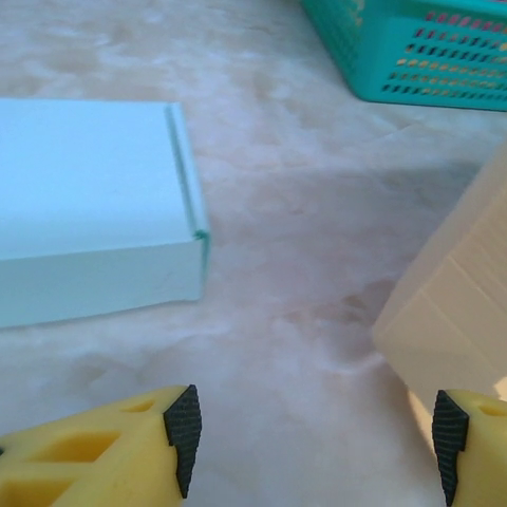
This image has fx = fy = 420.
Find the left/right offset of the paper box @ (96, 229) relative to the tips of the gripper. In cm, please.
9.0 cm left.
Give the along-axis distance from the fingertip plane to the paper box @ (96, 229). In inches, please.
3.4 in.
